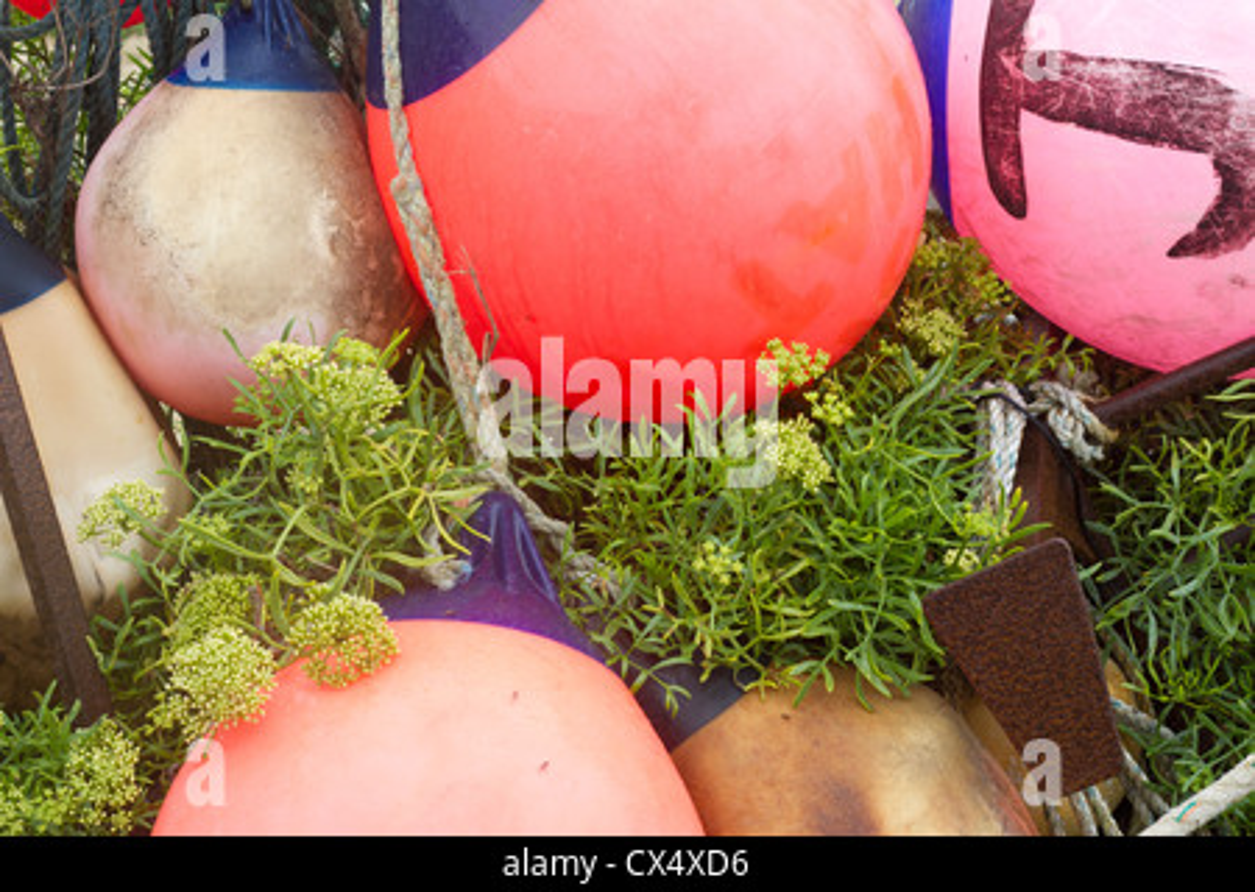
Operator: Can you measure the plastic float located at [450, 728] to the beige buoy located at [846, 767]?
Robot: ~0.249 meters
Operator: How far away from the viewer does the rusted metal object located at [1033, 659] sit?
Robot: ~1.062 meters
Operator: Is the plastic float located at [450, 728] more in the foreground than point [1175, 756]? Return a boolean.
Robot: True
Operator: How far does the beige buoy located at [846, 767] lie from the point of view of this shot?
Robot: ~1.071 meters
Operator: What's the depth to point [257, 143]?
Robot: ~1.172 meters
